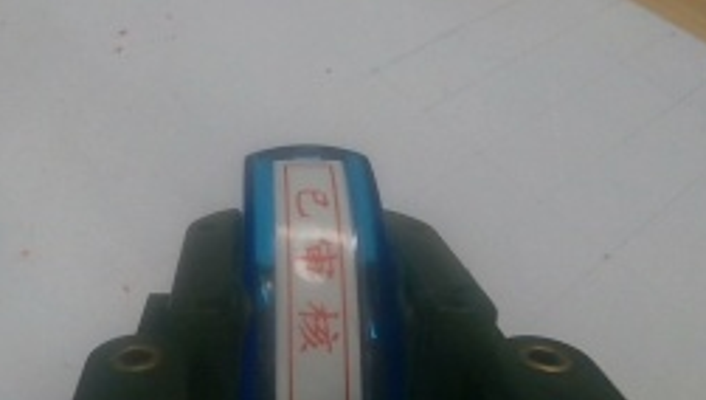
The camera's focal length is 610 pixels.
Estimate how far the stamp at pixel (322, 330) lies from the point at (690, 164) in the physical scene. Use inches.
About 9.2 inches.

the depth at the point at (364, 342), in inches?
The point at (364, 342) sits about 3.4 inches away.

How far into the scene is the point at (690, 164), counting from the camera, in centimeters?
Roughly 27.2 centimeters.

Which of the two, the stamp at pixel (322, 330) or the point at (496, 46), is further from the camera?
It's the point at (496, 46).

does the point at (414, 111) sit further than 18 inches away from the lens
no

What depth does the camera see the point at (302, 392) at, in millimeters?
Maybe 83 millimeters.

